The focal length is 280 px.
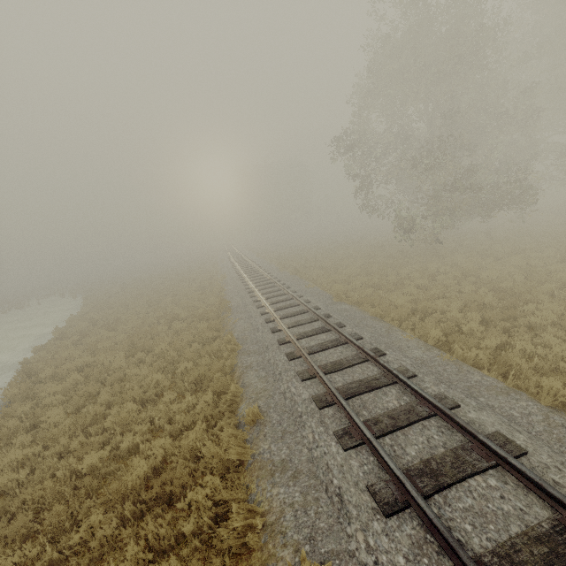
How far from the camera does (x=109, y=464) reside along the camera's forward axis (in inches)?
254

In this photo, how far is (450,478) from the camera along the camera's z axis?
4.15 m

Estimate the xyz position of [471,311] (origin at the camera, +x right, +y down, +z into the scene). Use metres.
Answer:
(6.79, 1.03, 10.17)

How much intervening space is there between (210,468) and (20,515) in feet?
11.8

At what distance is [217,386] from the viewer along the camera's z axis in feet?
26.6

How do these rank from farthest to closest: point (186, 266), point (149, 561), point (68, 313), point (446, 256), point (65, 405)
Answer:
point (186, 266), point (68, 313), point (446, 256), point (65, 405), point (149, 561)

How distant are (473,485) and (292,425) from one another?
3254mm

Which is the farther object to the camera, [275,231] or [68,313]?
[275,231]

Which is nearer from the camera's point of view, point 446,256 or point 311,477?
point 311,477

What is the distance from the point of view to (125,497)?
210 inches

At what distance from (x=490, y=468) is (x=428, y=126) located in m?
25.4

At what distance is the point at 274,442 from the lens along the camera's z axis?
18.8 ft

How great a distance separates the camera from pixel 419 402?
5750 millimetres

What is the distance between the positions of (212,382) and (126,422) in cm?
240

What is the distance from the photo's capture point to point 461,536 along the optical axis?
3500 mm

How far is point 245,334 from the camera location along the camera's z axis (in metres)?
11.7

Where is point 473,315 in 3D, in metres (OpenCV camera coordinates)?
(6.27, 1.06, 9.30)

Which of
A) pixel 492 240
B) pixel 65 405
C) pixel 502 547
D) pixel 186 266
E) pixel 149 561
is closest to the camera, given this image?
pixel 502 547

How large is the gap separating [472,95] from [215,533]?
27.5m

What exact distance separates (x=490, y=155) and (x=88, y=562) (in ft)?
85.7

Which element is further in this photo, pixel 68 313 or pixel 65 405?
pixel 68 313

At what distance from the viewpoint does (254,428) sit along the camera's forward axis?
20.7ft
